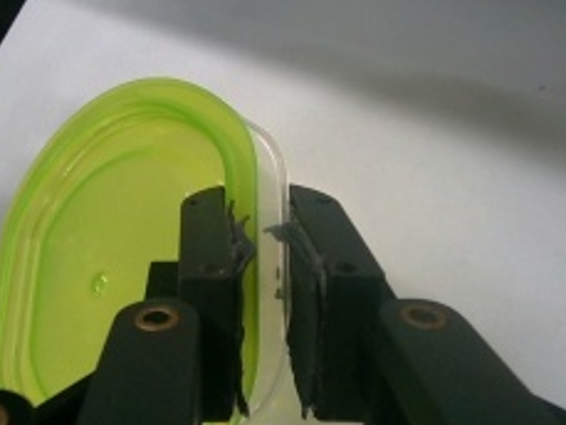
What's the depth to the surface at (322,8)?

7.8in

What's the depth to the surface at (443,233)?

5.8in

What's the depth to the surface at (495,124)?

5.8in

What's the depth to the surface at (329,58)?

7.5in

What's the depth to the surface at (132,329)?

2.6in

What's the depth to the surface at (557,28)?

5.8in

